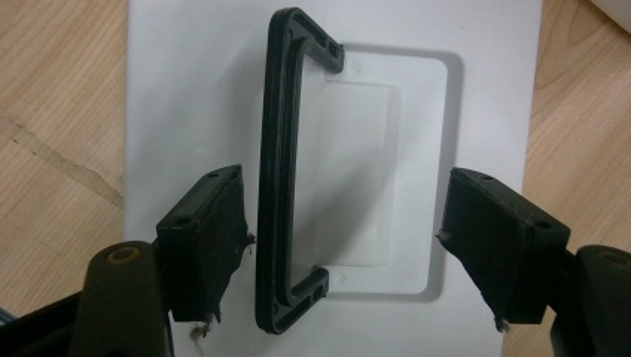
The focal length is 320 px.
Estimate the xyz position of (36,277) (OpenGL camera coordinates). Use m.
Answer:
(-0.149, -0.053, -0.171)

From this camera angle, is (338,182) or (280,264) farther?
(338,182)

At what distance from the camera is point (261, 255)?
0.094 meters

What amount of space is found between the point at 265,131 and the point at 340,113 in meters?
0.055

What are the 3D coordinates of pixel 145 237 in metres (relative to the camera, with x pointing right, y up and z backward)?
(-0.079, -0.027, -0.148)

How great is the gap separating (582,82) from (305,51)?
15.5 cm

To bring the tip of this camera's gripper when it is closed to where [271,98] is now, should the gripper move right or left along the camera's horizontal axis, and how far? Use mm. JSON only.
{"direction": "left", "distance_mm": 23}

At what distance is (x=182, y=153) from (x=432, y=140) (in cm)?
11.5

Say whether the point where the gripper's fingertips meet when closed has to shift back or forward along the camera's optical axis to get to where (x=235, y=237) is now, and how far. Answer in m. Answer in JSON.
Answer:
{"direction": "back", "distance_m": 0.020}

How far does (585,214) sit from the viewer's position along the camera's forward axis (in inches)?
6.89

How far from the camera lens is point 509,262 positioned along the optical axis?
7.3 centimetres

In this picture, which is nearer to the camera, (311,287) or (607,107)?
(311,287)

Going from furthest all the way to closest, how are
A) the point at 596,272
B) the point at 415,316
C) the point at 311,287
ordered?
1. the point at 415,316
2. the point at 311,287
3. the point at 596,272

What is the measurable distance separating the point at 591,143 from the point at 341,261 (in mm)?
149

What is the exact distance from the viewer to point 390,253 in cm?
15.5

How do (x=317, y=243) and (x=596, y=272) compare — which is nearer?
(x=596, y=272)

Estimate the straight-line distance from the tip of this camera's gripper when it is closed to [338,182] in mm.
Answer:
37

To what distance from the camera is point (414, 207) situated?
154 millimetres

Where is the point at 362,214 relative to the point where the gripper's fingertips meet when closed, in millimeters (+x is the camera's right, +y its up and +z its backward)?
(12, -9, -38)

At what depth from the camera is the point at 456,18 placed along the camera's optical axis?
0.146 metres

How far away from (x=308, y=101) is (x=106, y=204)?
0.120m

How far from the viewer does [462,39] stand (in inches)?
5.78

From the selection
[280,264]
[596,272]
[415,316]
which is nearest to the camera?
[596,272]

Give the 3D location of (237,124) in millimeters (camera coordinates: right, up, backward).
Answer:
(-36, 25, -147)

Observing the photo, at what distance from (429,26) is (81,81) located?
0.567 feet

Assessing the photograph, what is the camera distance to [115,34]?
0.531 ft

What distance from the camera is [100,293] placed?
0.188 feet
